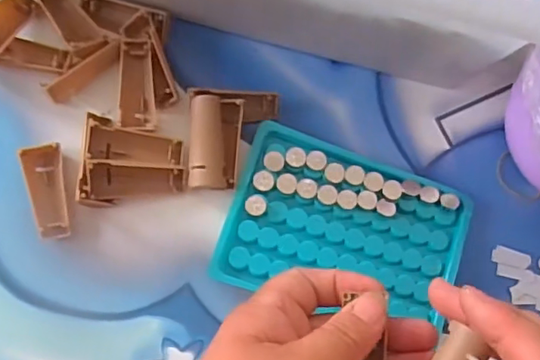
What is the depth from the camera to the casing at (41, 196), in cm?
29.3
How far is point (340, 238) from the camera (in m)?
0.304
